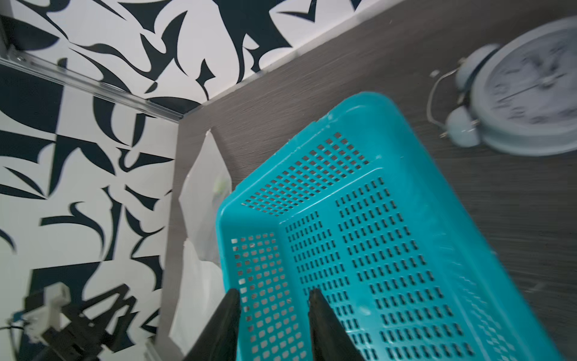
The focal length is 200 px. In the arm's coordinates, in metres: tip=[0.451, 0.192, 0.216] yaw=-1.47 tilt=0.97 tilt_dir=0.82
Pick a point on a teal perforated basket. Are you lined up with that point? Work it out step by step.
Teal perforated basket: at (347, 218)
Spot straight below the gripper: (279, 297)
Gap right in the image ≈ -0.052 m, ignoring height (the point only appears right of the landing spot because of the viewpoint)
Gap up in the image ≈ 0.041 m
Image right, in the arm's axes = (cos(yaw), sin(yaw)) = (cos(-1.47), sin(-1.47)) = (0.101, -0.995)
Image up, in the arm's axes = (-sin(yaw), cos(yaw)) = (0.995, 0.101)
Move = gap right × image right + gap up × image up = -0.052 × (0.101, -0.995) + 0.041 × (0.995, 0.101) = (0.036, 0.056) m
New position = tip + move = (0.451, 0.192) + (0.036, 0.056) = (0.487, 0.248) m
Length of the move = √(0.036² + 0.056²) = 0.067 m
Lined up (within 0.02 m)? 0.067 ≥ 0.02, so no
